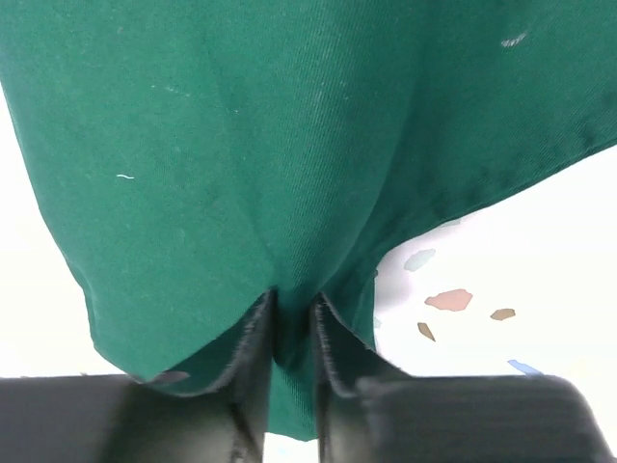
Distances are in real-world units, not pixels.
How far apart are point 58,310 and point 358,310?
28.8 cm

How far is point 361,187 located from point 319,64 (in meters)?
0.038

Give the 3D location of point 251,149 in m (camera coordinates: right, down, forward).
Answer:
(-0.019, -0.026, 0.115)

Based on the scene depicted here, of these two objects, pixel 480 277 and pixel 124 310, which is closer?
pixel 480 277

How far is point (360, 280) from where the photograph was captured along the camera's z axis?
0.532ft

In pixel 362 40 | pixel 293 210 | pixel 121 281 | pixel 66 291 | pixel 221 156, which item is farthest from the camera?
pixel 66 291

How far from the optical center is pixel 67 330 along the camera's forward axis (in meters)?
0.331

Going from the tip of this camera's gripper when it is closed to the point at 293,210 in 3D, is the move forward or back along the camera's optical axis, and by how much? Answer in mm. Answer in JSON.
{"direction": "back", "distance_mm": 35}

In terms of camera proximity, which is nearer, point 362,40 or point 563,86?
point 362,40

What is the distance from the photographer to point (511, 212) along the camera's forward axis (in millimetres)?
144

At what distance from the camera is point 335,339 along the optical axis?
95mm

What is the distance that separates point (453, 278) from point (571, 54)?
0.092 m

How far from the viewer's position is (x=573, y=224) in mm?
137

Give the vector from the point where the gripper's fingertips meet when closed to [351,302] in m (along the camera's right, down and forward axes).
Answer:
(0.024, 0.005, 0.015)

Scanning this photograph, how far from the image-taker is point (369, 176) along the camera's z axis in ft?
0.381

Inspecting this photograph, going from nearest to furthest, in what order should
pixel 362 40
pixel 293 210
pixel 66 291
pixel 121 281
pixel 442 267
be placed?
pixel 362 40 < pixel 293 210 < pixel 442 267 < pixel 121 281 < pixel 66 291

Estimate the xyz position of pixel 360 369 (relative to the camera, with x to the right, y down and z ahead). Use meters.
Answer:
(0.009, 0.027, 0.075)

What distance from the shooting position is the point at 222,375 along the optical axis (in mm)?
72

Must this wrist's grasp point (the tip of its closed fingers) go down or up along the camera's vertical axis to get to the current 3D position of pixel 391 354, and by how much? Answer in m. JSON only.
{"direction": "down", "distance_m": 0.038}

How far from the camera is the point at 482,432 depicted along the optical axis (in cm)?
3.0

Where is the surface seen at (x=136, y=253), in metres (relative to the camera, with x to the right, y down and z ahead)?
(-0.085, 0.009, 0.178)

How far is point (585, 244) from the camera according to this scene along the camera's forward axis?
13.8 centimetres

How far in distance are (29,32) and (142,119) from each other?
0.187 feet

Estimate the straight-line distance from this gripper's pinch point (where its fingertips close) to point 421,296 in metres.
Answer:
0.064

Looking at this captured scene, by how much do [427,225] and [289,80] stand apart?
0.271ft

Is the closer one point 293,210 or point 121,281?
point 293,210

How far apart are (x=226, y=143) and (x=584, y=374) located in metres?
0.178
